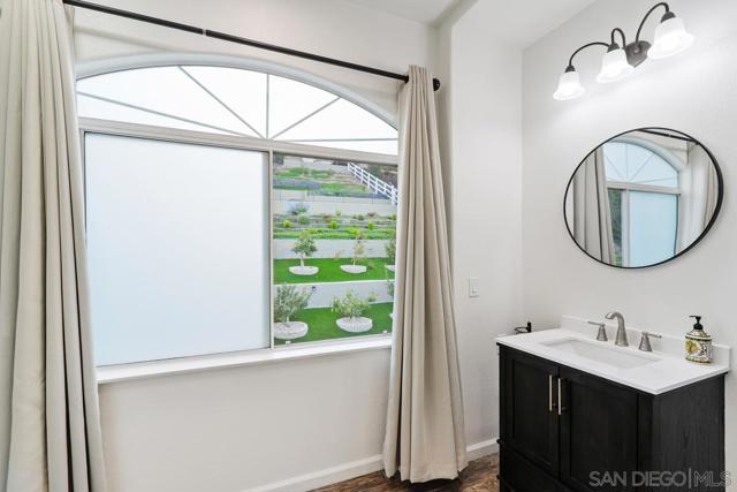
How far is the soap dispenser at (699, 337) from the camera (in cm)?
140.9
